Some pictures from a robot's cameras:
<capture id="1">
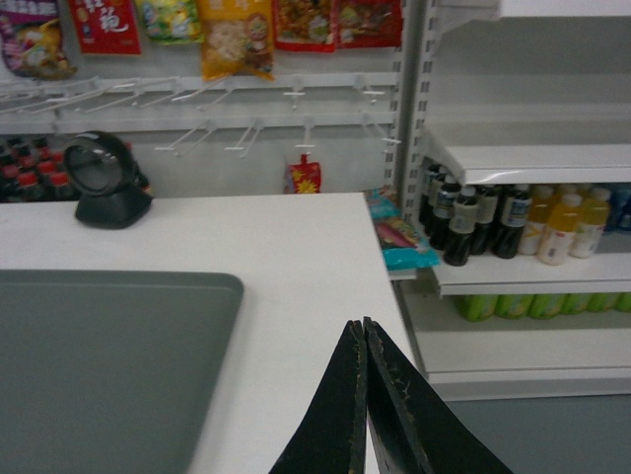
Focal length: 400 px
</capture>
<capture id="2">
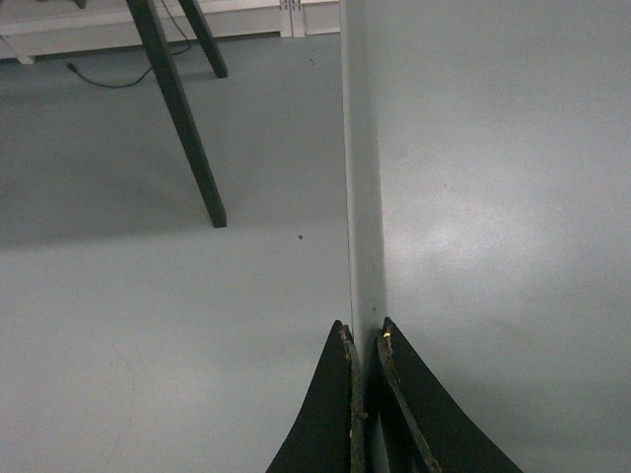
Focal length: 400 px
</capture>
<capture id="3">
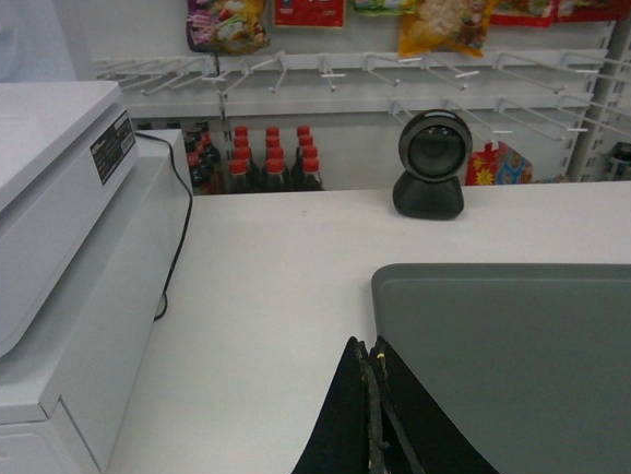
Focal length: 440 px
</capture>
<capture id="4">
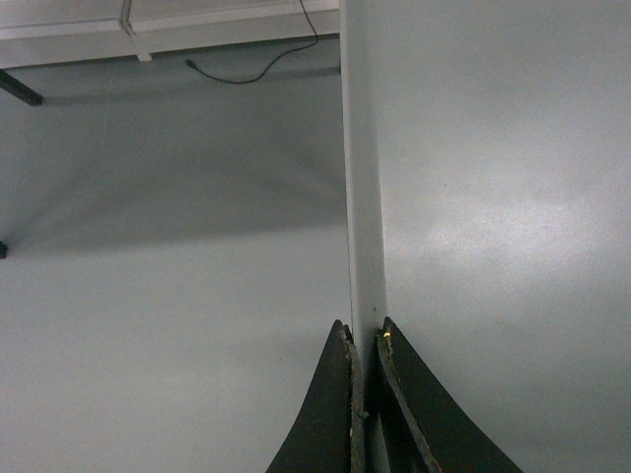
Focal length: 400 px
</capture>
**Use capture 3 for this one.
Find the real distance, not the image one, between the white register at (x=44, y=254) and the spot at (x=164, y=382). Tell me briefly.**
roughly 15.7 cm

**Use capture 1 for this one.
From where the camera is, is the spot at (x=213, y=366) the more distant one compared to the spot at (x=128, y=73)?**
no

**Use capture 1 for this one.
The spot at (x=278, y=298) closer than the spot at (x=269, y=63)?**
yes

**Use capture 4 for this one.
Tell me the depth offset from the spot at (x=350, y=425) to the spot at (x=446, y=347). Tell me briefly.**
Roughly 3.4 cm farther from the camera.

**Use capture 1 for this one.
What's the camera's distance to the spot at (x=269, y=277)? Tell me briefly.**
Roughly 48.5 cm from the viewpoint.

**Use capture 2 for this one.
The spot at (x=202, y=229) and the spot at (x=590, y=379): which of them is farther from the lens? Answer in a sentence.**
My answer is the spot at (x=202, y=229).

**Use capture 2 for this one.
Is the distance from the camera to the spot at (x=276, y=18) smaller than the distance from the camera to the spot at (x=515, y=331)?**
no

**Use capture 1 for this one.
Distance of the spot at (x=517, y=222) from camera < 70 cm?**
no

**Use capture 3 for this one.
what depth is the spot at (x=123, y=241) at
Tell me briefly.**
Approximately 35.1 cm.

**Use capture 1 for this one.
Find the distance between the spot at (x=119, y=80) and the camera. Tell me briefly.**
Roughly 95.0 cm from the viewpoint.

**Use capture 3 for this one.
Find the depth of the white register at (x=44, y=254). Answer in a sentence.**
I'd estimate 25.8 cm.

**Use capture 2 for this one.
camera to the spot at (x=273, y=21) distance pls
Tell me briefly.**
Somewhere near 128.6 cm.

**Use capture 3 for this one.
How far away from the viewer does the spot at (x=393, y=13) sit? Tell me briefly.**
Looks like 90.7 cm.

